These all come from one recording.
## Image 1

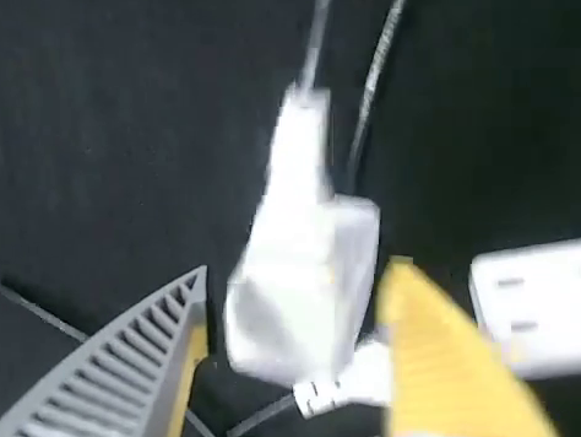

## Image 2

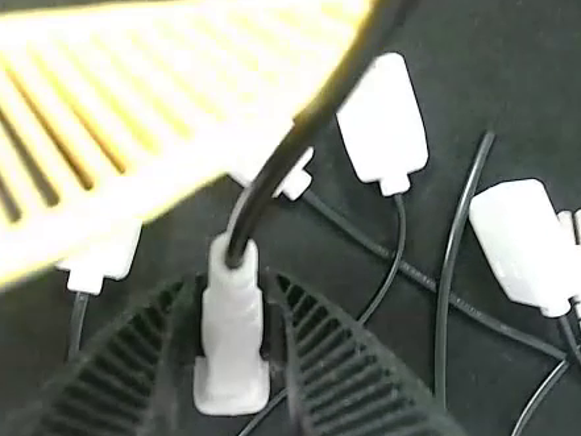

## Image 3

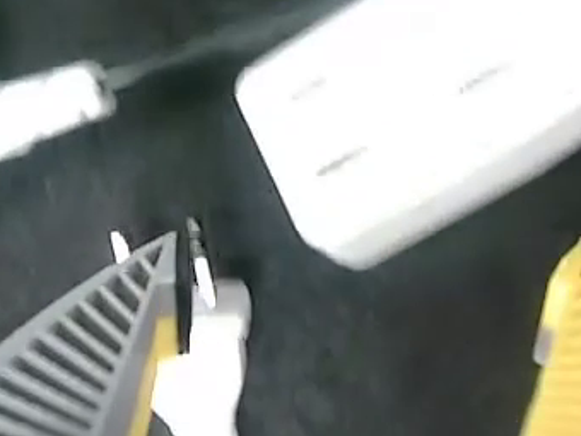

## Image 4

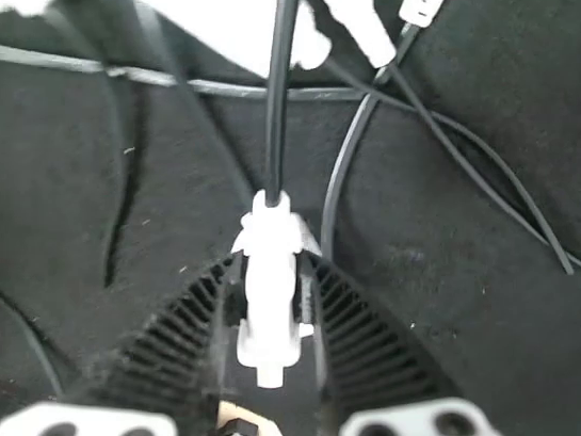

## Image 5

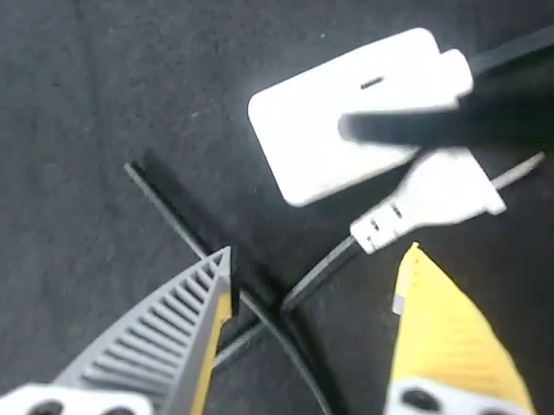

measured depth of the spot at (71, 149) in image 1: 18.9 centimeters.
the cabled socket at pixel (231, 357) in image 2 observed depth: 12.5 centimeters.
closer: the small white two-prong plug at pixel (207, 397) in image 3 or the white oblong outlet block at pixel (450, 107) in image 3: The white oblong outlet block.
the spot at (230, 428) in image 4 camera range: 27.0 centimeters.
